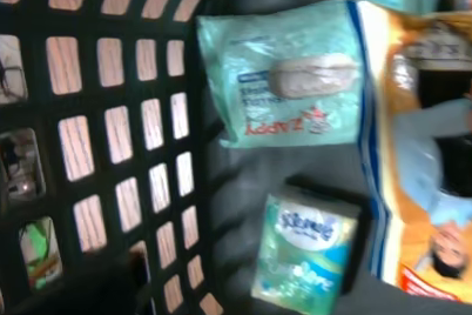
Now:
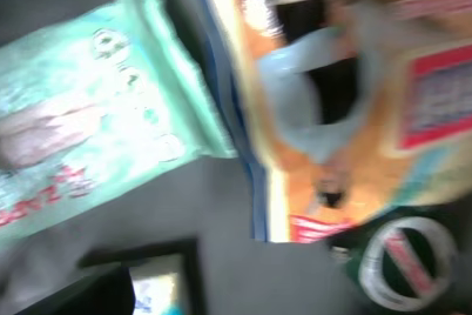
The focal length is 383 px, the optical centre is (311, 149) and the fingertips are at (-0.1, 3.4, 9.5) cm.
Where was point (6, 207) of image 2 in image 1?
[267, 122]
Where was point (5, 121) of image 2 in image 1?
[291, 61]
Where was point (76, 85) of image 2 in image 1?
[348, 49]
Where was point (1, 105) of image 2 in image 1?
[294, 49]
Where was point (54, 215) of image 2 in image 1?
[292, 140]
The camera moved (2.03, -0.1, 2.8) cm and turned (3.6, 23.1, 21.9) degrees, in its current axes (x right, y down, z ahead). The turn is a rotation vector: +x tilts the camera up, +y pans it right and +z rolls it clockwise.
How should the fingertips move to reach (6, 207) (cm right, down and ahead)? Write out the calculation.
Same point in image 1: (267, 122)
Lens distortion: small
Without the rotation = (267, 122) rotated by (-3.6, -23.1, -21.9) degrees = (94, 197)
Shift in x = 94 - 6 = 88 px
Pixels from centre = 94 - 311 = -217 px
Depth = (focal length * move right - pixels from centre * move ahead) / shift = (383 * 2.03 - (-217) * 2.8) / 88 = (777.49 - (-607.6)) / 88 = 1385.09 / 88 = 15.7 cm
Right of the camera ≈ -12.7 cm
Down from the camera ≈ 2.4 cm
Offset = (right, down, depth) - fingertips = (-12.7, 2.4, 15.7) - (-0.1, 3.4, 9.5) = (-12.6, -1.0, 6.2) cm
Between the fingers? no
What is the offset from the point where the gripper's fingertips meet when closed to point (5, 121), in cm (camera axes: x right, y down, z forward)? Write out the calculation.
Same point in image 1: (291, 61)
Lens distortion: small
Without the rotation = (291, 61) rotated by (-3.6, -23.1, -21.9) degrees = (96, 123)
Shift in x = 96 - 5 = 91 px
Pixels from centre = 96 - 311 = -215 px
Depth = (focal length * move right - pixels from centre * move ahead) / shift = (383 * 2.03 - (-215) * 2.8) / 91 = (777.49 - (-602)) / 91 = 1379.49 / 91 = 15.2 cm
Right of the camera ≈ -12.3 cm
Down from the camera ≈ -1.1 cm
Offset = (right, down, depth) - fingertips = (-12.3, -1.1, 15.2) - (-0.1, 3.4, 9.5) = (-12.2, -4.5, 5.7) cm
Between the fingers? no
